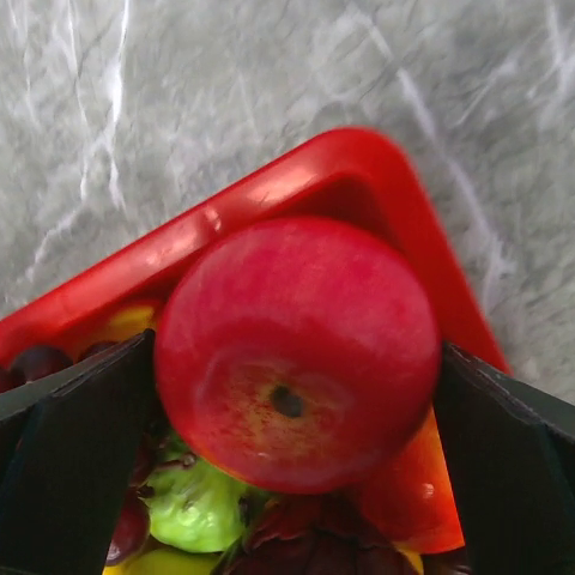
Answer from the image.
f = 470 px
With a barrier placed midway between the dark round fruit @ x=37, y=362 and the red apple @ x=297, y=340, which side of it in the image, right or left, would the arm reach to grab the red apple? Return JSON. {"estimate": "right"}
If a tool sweeps the red apple rightward in the camera image, does the red apple get closer to the dark round fruit @ x=37, y=362? Return JSON. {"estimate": "no"}
